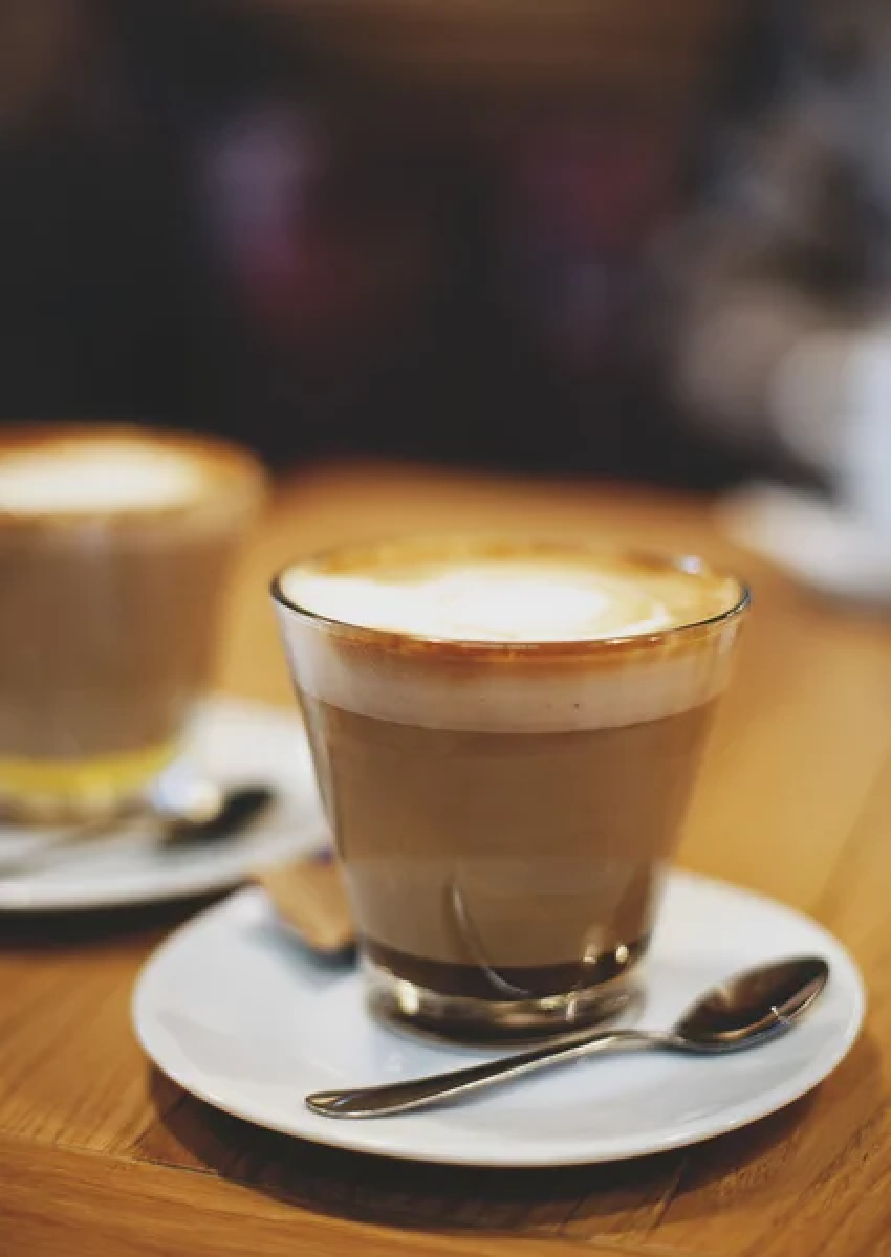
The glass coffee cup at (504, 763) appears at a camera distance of 0.451 meters.
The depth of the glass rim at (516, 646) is 0.441 meters.
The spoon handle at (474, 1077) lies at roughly 0.435 meters from the camera.
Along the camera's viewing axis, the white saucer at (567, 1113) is 0.429 meters out.
